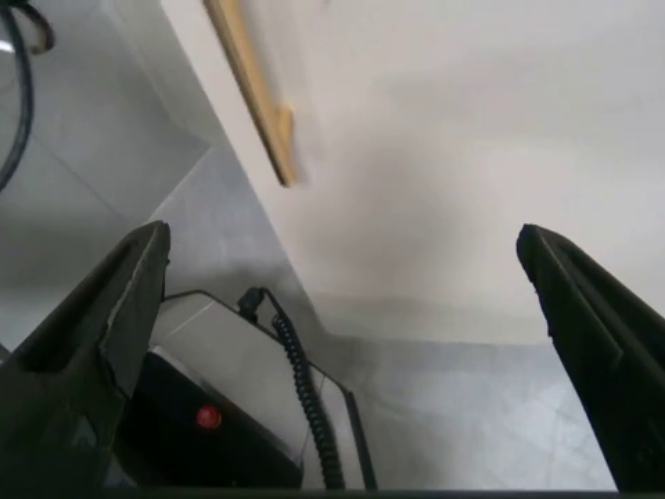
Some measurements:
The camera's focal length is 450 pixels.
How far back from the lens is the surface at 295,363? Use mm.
593
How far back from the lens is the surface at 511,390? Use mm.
704
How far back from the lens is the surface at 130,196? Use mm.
849
